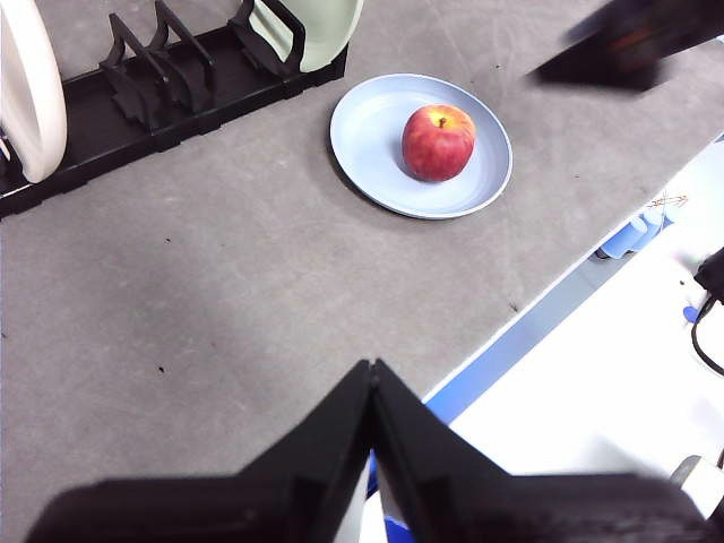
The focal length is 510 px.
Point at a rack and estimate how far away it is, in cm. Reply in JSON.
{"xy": [137, 106], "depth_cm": 50.6}
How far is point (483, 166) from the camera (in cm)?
56.4
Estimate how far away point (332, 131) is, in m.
0.527
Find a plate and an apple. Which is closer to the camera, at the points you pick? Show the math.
Plate: pixel (370, 118), depth: about 56.9 cm
Apple: pixel (438, 136), depth: about 50.4 cm
Comparison: 50.4 < 56.9
Closer to the camera: apple
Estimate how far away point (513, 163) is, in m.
0.582
